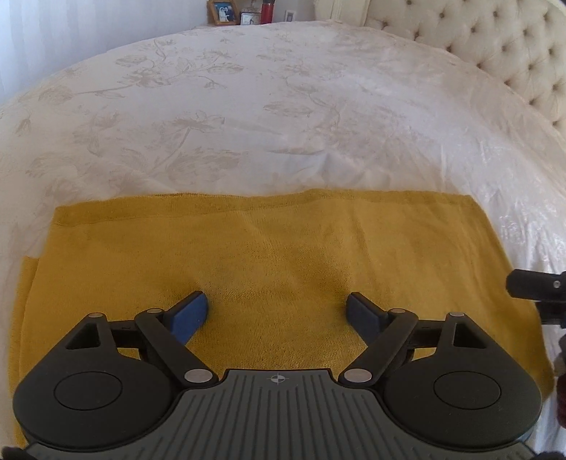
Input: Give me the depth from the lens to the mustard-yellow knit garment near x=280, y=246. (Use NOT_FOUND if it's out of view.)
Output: Roughly 163 mm.
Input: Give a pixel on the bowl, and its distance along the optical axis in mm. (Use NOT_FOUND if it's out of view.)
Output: NOT_FOUND
